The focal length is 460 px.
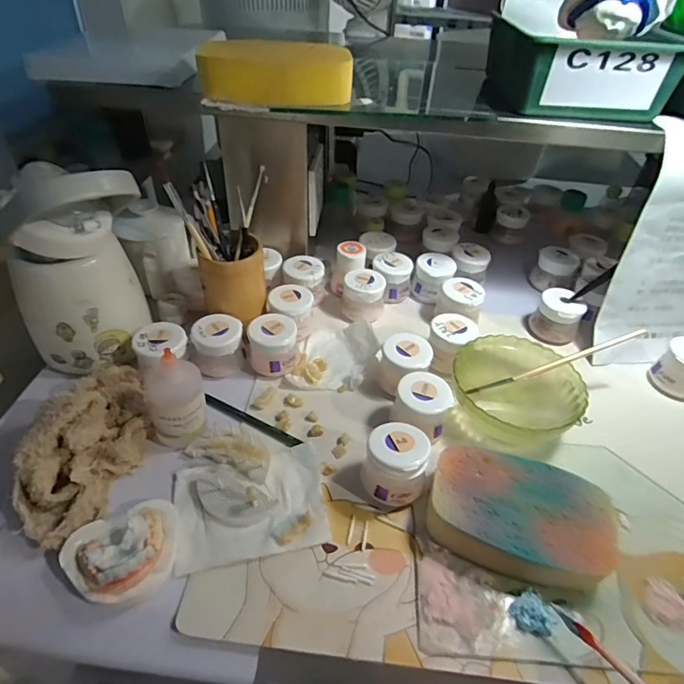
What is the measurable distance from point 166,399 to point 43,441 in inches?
3.94

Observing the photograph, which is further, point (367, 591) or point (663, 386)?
point (663, 386)

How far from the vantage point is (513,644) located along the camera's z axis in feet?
1.04

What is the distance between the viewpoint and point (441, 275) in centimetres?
58.2

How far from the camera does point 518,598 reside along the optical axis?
33.4 centimetres

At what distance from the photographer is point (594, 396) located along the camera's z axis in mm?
489

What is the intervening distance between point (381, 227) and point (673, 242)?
0.35 meters

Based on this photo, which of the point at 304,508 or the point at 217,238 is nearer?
the point at 304,508

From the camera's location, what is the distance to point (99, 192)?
1.356ft

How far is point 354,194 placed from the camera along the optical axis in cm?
79.2

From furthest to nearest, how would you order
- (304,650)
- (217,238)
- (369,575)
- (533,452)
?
(217,238) → (533,452) → (369,575) → (304,650)

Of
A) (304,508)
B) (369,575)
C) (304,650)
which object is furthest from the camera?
(304,508)

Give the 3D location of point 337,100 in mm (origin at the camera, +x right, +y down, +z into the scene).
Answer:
(-4, -220, 422)

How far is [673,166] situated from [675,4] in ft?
0.59

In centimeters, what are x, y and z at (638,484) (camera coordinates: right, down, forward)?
(26.6, 12.8, 41.5)

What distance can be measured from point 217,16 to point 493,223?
581 mm

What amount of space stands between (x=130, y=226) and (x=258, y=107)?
22.1cm

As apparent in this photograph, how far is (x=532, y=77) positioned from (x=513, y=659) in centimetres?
46.6

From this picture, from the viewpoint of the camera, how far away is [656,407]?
49.2 centimetres

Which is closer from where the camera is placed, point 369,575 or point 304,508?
point 369,575

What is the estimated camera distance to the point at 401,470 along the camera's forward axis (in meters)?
0.35

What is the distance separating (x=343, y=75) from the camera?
1.364 ft

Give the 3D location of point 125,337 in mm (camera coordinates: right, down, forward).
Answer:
(-223, -5, 477)
